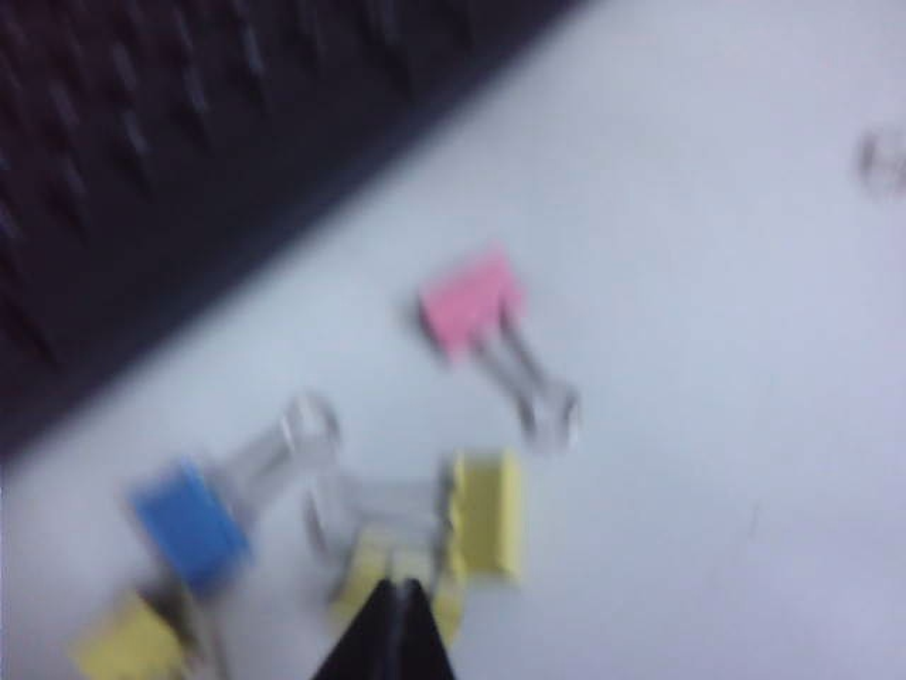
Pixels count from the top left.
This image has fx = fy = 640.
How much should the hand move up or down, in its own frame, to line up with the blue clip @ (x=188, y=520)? down: 2.8 cm
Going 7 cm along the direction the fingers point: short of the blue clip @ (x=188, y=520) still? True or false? false
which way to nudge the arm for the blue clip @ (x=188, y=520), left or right left
